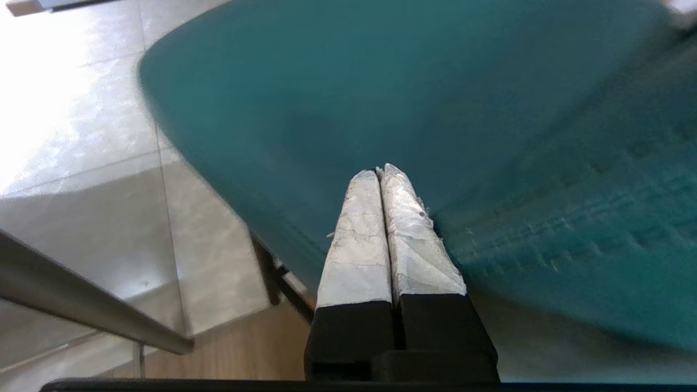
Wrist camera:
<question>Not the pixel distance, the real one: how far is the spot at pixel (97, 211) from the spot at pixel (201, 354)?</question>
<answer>48.4 centimetres.</answer>
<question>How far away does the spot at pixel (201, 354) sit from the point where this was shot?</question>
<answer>71.0 centimetres.</answer>
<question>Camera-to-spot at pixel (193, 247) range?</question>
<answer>84.2 centimetres.</answer>
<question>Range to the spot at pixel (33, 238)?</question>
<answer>85.0 centimetres.</answer>
